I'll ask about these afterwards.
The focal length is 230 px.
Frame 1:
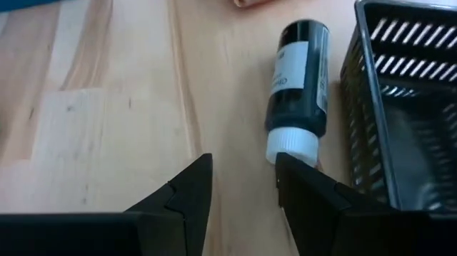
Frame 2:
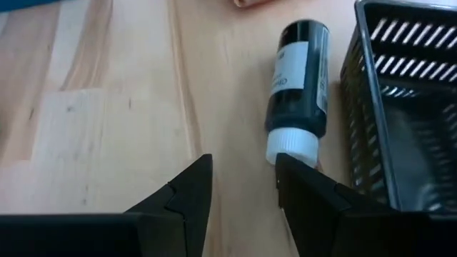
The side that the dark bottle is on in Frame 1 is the right.
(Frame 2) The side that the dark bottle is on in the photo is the right.
